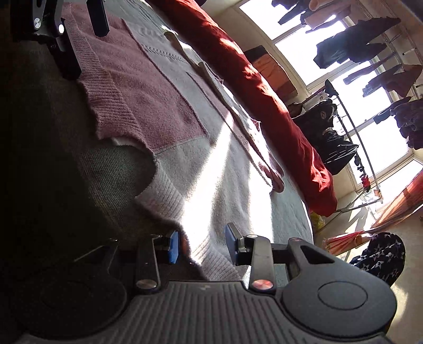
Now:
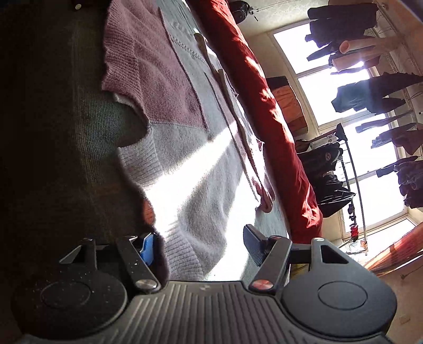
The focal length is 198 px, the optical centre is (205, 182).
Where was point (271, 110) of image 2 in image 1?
[258, 86]
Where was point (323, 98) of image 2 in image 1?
[304, 58]
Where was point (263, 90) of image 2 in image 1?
[246, 67]
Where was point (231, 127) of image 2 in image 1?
[228, 120]
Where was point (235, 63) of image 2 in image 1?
[211, 48]
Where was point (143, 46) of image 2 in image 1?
[121, 73]
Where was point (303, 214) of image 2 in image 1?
[313, 179]
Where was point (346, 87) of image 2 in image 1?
[325, 42]
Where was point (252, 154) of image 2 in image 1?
[253, 139]
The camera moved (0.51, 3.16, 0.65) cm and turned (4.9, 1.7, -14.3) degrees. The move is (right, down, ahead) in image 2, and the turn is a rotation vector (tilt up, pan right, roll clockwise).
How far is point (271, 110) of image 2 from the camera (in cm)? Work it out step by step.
In image 1: (258, 86)
Lens distortion: too large to triangulate
Depth ≈ 78.9 cm
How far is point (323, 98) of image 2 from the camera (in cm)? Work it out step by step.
In image 1: (304, 58)
Lens distortion: too large to triangulate
Depth ≈ 211.3 cm
